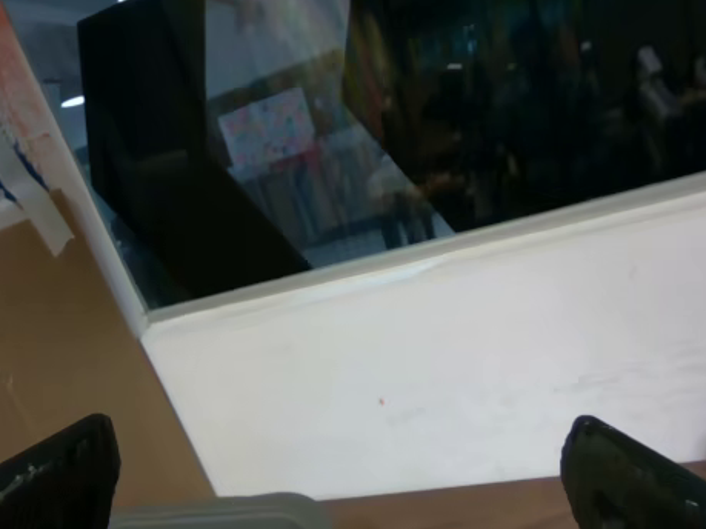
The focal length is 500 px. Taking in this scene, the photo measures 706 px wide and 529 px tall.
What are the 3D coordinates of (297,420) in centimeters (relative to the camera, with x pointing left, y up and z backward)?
(8.7, -24.4, -77.8)

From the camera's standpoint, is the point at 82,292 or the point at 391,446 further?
the point at 391,446

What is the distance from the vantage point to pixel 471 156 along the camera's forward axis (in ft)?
2.083

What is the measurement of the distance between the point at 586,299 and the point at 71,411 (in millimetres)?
668

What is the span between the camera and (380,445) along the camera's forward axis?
0.764 m

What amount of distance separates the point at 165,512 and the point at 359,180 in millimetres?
446

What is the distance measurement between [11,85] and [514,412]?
2.691 feet

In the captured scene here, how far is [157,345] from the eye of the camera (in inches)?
30.76

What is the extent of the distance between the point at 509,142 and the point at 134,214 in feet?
1.787

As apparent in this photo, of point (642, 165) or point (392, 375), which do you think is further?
point (392, 375)

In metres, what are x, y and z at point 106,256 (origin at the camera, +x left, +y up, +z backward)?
(0.376, 0.013, -0.746)

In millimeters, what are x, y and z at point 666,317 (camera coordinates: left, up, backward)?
(-386, -65, -624)

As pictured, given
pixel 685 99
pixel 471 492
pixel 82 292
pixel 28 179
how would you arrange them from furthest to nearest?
pixel 471 492, pixel 82 292, pixel 28 179, pixel 685 99

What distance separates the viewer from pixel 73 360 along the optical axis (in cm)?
64.0

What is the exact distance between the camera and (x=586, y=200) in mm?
630

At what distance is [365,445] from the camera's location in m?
0.770

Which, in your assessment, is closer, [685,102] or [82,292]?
[685,102]

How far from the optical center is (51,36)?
672mm

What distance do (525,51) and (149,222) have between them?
563mm

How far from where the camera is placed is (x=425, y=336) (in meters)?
0.691

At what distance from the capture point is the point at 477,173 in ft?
2.102

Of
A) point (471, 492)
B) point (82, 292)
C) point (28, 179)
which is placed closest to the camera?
point (28, 179)

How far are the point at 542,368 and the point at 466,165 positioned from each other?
28.9 cm
